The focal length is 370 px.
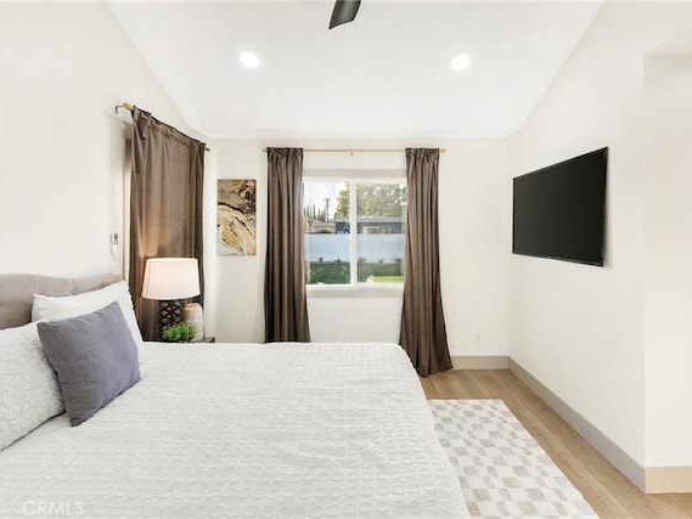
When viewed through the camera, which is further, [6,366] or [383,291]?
[383,291]

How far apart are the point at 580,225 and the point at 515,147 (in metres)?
1.45

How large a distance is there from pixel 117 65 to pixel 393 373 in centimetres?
261

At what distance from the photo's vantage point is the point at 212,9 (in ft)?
7.92

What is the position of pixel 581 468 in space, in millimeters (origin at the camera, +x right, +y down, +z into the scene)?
(1377, 1221, 2190)

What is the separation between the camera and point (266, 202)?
3.78m

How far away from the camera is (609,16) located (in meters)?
2.29

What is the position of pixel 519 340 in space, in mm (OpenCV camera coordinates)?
(1680, 787, 3622)

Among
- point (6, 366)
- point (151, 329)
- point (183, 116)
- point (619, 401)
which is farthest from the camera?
point (183, 116)

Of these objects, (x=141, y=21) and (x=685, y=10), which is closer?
(x=685, y=10)

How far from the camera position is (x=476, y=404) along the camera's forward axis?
119 inches

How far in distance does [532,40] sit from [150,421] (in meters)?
3.20

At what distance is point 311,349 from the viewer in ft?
7.40

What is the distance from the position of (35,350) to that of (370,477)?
4.16ft

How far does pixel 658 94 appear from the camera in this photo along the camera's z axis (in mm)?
2004

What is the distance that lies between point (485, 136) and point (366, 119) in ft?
4.09

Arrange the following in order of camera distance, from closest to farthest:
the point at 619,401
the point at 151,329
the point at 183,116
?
the point at 619,401, the point at 151,329, the point at 183,116

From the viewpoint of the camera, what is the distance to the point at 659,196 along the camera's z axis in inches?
78.6

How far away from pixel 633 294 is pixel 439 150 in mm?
2187

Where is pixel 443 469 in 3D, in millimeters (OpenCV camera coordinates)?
(279, 603, 1074)

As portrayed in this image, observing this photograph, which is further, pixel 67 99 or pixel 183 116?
pixel 183 116

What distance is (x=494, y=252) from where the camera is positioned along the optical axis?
384 centimetres

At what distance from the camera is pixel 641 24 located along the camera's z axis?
6.70 ft
